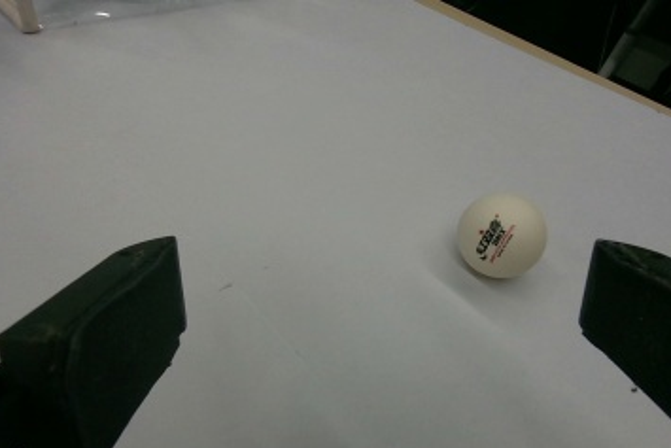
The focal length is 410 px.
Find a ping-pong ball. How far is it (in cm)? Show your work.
Position in the image: (501, 231)
Edges: (458, 235), (545, 235)
Span in the image = 545 − 458 = 87 px
True span ≈ 3.6 cm
Depth = focal length × true span / span in the image = 410 × 3.6 / 87 = 17.0 cm
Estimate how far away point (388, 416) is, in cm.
14.6
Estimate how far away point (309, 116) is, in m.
0.269
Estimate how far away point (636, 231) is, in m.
0.240
